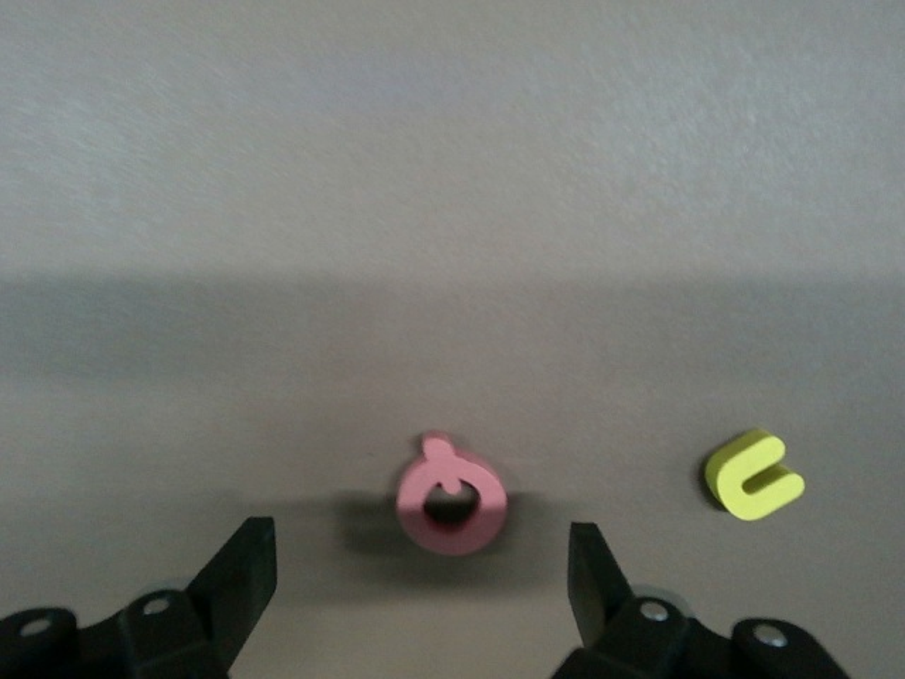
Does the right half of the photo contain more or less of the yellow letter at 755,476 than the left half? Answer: more
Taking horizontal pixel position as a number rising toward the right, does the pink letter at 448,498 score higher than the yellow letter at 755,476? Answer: no
